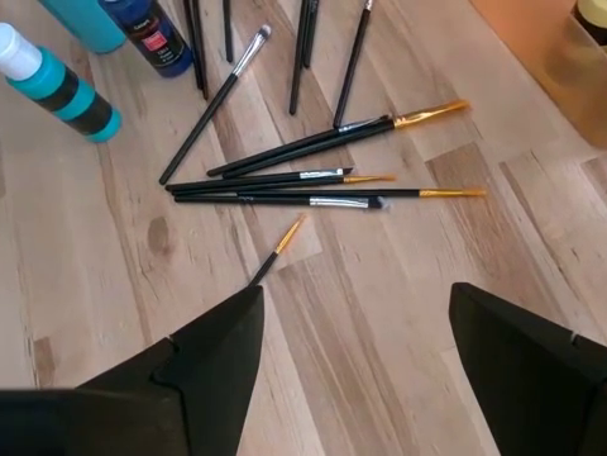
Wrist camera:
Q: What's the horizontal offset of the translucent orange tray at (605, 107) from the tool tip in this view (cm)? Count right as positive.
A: 15.2
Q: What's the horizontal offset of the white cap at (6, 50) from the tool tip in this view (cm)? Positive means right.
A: -20.2
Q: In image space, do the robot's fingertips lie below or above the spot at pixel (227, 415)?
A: above
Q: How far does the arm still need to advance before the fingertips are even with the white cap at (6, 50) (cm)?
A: 16.9
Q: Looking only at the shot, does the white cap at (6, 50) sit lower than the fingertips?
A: no
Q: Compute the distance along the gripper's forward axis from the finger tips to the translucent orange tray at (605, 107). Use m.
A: 0.152
